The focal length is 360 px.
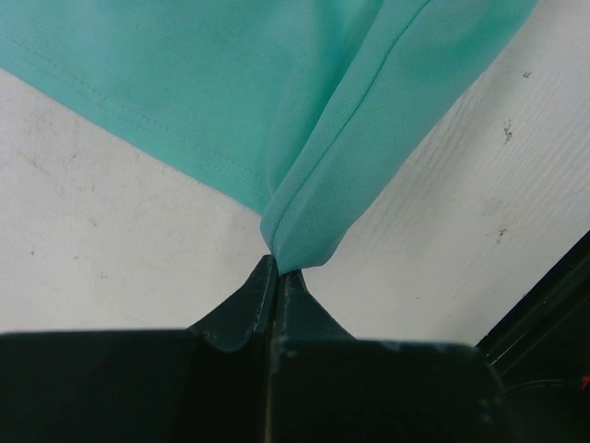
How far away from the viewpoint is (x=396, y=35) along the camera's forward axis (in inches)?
5.08

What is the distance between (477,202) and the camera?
0.178 m

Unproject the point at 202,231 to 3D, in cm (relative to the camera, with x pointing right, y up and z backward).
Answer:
(-5.1, -0.3, -20.4)

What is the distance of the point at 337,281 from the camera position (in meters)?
0.209

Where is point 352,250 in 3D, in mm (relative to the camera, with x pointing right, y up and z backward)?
(32, -14, -198)

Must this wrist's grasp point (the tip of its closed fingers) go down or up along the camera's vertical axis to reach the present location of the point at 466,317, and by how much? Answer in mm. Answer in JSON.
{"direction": "down", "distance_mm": 37}

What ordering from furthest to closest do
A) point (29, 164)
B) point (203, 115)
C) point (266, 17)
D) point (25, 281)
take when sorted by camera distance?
point (25, 281) → point (29, 164) → point (203, 115) → point (266, 17)

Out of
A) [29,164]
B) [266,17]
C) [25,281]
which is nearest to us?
[266,17]

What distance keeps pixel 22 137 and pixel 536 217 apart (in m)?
0.267

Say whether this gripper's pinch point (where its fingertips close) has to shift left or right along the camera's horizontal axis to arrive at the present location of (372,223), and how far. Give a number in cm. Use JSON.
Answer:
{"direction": "right", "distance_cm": 4.7}

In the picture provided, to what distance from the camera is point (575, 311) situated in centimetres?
19.5

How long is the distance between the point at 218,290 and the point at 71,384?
0.195m

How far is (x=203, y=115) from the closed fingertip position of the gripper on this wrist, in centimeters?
8.1

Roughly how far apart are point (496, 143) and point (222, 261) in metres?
0.154

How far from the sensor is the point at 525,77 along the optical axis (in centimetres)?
15.0

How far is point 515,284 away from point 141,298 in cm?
22.3

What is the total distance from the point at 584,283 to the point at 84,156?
10.83 inches

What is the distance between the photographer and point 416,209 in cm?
18.3

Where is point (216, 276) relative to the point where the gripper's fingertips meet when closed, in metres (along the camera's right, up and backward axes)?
(-0.041, -0.013, -0.068)

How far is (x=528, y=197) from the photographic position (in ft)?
0.569

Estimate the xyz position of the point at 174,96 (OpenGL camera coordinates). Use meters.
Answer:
(-0.055, 0.060, -0.167)

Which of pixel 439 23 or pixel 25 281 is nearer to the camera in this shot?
pixel 439 23

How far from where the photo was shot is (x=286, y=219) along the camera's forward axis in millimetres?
141

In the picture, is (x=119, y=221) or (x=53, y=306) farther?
(x=53, y=306)

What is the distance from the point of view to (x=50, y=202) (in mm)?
206

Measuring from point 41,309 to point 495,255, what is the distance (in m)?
0.290
